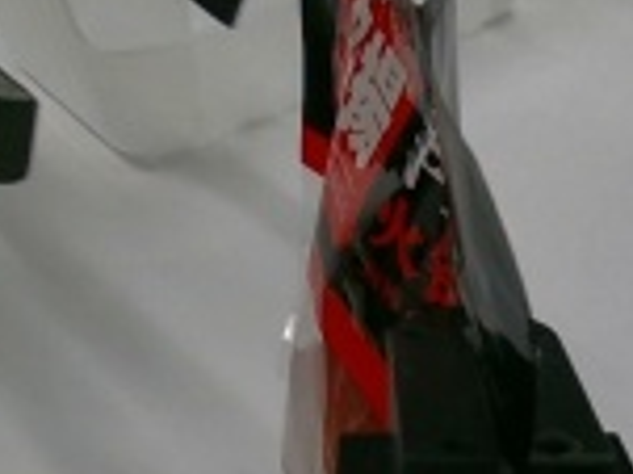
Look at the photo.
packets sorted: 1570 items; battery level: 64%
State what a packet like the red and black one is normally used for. Holding and protecting a packaged product.
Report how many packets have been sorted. 1570 items have been sorted.
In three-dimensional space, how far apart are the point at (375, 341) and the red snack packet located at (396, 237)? Around 0.6 inches.
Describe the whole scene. A shiny red and black packet with white and red printed characters stands upright near black gripper parts at the bottom right. Behind it is a pale, whitish surface with a clear plastic-looking object at the upper left. Parts of dark objects show at the left and top edges, and the image is rather blurry.
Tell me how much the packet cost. Can't tell from the photo.
